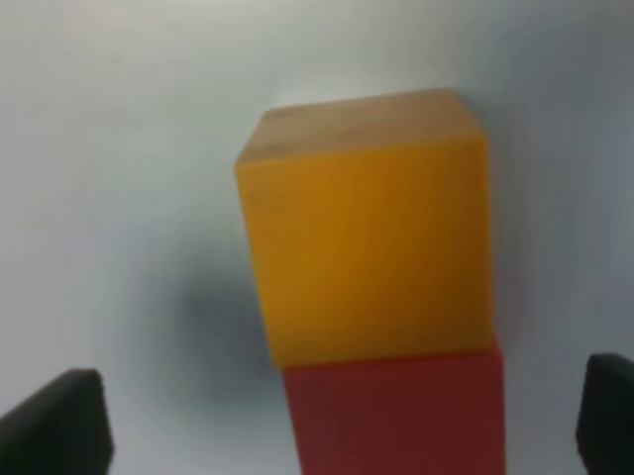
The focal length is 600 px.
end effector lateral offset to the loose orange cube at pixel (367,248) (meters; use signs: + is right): 0.006
